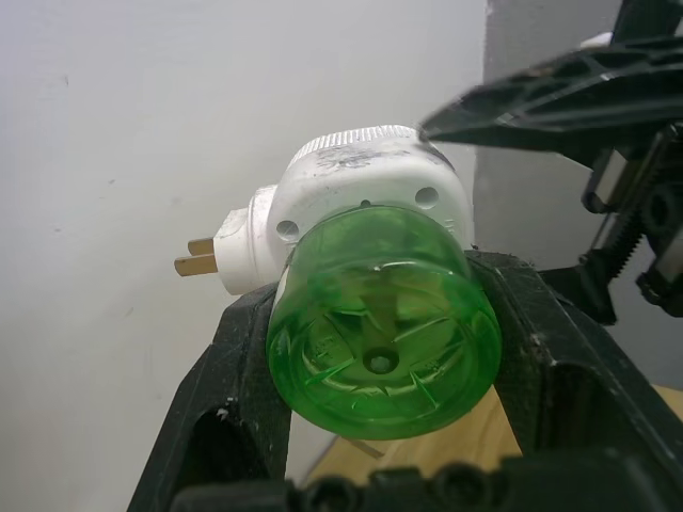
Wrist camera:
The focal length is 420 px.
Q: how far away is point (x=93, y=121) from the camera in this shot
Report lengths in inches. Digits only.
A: 7.2
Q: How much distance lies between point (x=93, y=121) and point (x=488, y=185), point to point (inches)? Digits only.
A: 21.7
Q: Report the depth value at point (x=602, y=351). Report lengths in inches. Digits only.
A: 2.5
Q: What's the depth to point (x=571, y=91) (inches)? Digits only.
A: 3.6
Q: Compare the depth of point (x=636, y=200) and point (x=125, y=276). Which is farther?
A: point (x=125, y=276)
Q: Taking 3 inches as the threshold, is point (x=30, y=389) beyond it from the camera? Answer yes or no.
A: yes
